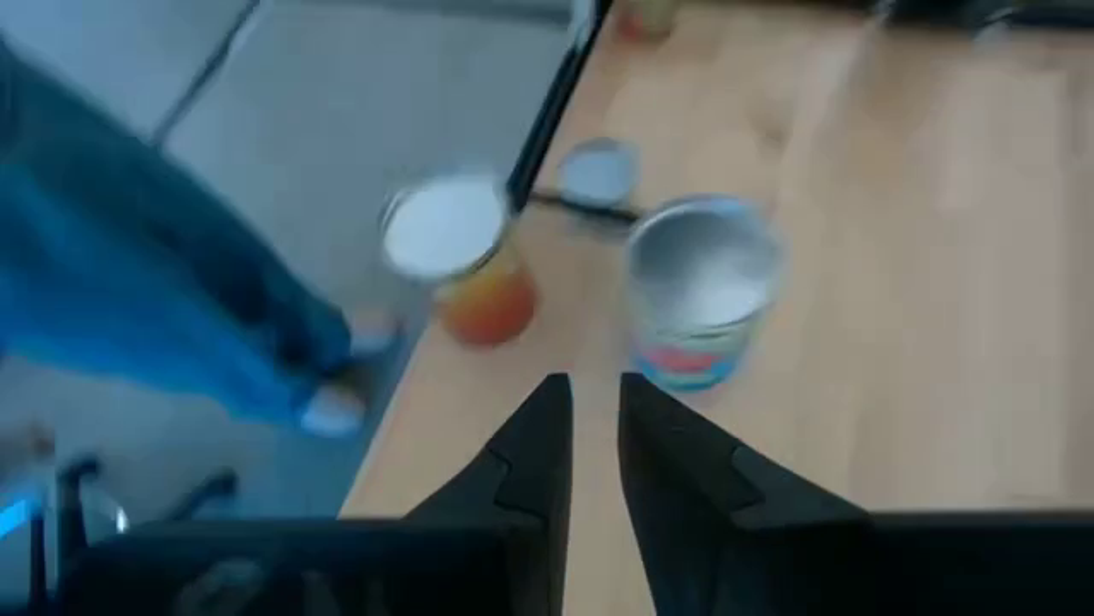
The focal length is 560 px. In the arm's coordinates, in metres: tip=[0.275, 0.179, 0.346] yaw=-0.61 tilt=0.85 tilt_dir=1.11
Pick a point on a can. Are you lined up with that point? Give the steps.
Can: pixel (701, 293)
Spot straight below the gripper: (639, 545)
Gap right in the image ≈ 0.039 m
Gap up in the image ≈ 0.086 m
Image right, in the arm's axes = (cos(yaw), sin(yaw)) = (cos(-0.61), sin(-0.61)) = (0.820, -0.573)
Image up, in the arm's axes = (-sin(yaw), cos(yaw)) = (0.573, 0.820)
Move = gap right × image right + gap up × image up = 0.039 × (0.820, -0.573) + 0.086 × (0.573, 0.820) = (0.081, 0.048) m
Goal = tip + move = (0.275, 0.179) + (0.081, 0.048) = (0.356, 0.227) m
Length of the move = √(0.081² + 0.048²) = 0.094 m
Lined up (within 0.02 m)? 0.094 ≥ 0.02, so no
